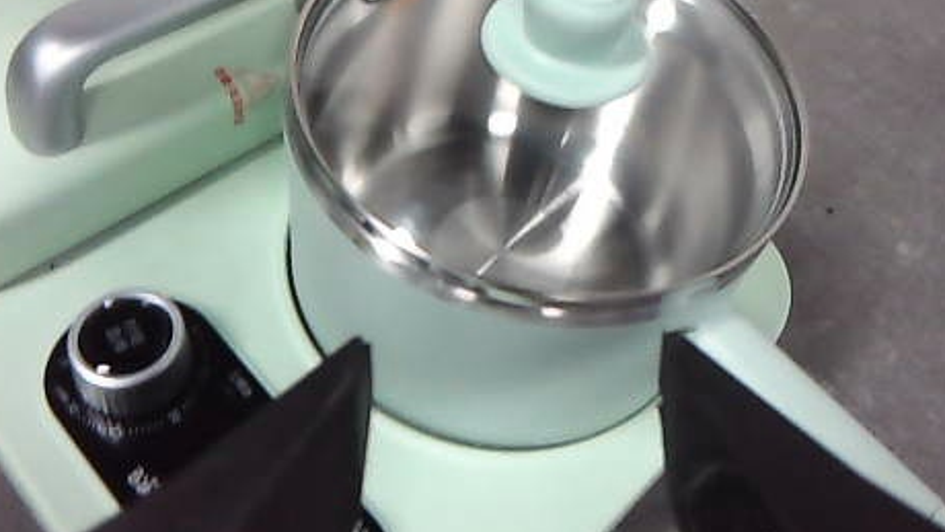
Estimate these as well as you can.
* **sideways alignment to the knob at [130, 348]:** left: 11.4 cm
* **the lid at [627, 148] lateral offset:** right: 3.9 cm
* **the lid at [627, 148] distance along gripper axis:** 19.5 cm
